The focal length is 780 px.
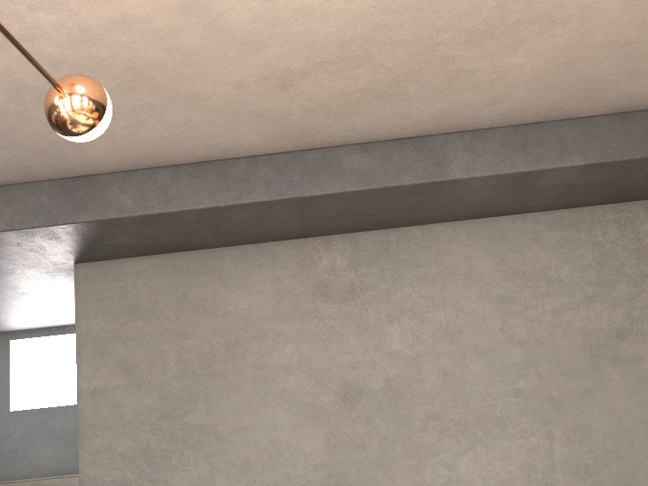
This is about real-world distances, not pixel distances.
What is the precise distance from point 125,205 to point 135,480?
5.72 feet

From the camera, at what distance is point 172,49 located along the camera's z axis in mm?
3582

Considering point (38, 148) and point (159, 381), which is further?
point (159, 381)

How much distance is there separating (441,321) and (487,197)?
846mm

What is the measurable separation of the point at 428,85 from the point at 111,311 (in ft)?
8.43

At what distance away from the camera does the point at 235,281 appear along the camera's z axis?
17.2 ft

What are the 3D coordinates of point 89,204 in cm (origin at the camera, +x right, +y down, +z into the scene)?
(-140, -23, 465)

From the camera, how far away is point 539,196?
16.6ft

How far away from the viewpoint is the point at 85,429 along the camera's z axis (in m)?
4.96

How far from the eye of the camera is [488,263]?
17.2 feet

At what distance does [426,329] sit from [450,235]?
0.67m

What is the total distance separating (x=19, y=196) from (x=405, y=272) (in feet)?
8.17

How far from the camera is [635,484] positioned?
4.77m

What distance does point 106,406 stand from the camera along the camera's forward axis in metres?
5.00

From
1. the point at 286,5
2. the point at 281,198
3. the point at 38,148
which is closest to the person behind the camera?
the point at 286,5

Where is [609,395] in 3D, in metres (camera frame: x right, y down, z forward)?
(1.79, 0.96, 4.94)

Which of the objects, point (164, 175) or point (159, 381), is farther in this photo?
point (159, 381)

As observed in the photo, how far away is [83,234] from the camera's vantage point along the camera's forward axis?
15.8ft

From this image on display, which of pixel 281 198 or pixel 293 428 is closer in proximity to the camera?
pixel 281 198

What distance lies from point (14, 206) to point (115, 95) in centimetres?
124

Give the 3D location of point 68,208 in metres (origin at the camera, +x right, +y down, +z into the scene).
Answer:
(-1.53, -0.21, 4.65)

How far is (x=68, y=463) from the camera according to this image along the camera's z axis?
21.4ft

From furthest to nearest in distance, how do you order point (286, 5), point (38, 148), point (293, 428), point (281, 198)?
point (293, 428)
point (281, 198)
point (38, 148)
point (286, 5)
